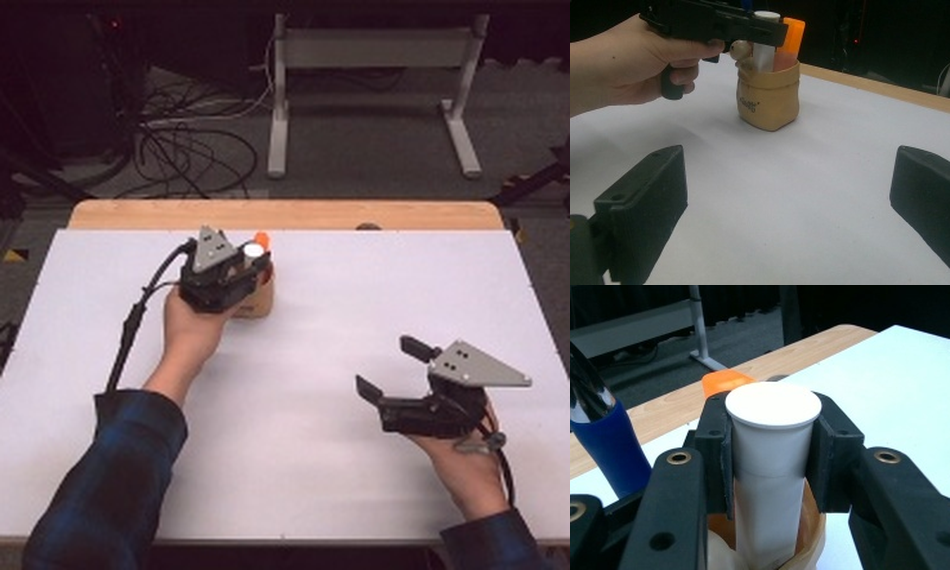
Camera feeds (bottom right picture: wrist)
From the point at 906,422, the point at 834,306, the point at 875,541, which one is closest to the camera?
the point at 875,541

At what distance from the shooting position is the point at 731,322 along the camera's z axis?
2.404m

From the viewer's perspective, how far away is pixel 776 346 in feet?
6.510

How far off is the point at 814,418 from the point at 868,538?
33 mm

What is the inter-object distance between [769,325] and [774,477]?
7.829ft

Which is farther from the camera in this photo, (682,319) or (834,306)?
(682,319)

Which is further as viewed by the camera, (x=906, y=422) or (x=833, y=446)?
(x=906, y=422)

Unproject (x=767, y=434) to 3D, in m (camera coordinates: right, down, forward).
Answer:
(0.002, 0.002, 0.075)

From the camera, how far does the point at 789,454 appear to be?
7.9 cm

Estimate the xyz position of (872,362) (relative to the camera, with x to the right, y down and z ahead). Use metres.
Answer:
(0.149, -0.086, 0.380)

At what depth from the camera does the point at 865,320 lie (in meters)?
1.053

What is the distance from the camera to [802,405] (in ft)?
0.274

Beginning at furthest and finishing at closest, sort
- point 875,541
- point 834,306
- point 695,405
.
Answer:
point 834,306 > point 695,405 > point 875,541

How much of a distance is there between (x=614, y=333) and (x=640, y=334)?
5.35 inches

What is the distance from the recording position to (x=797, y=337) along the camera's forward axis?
1.389 metres

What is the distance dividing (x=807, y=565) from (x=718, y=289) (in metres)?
2.332

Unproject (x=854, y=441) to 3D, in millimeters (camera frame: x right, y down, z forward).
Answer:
(24, 4, 73)

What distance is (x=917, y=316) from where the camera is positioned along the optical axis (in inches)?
34.64

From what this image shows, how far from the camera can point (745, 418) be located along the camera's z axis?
76 mm

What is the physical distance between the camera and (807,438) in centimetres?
8.2

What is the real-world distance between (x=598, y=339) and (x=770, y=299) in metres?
1.612

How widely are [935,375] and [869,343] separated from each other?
0.111 m

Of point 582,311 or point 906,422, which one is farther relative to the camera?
point 582,311
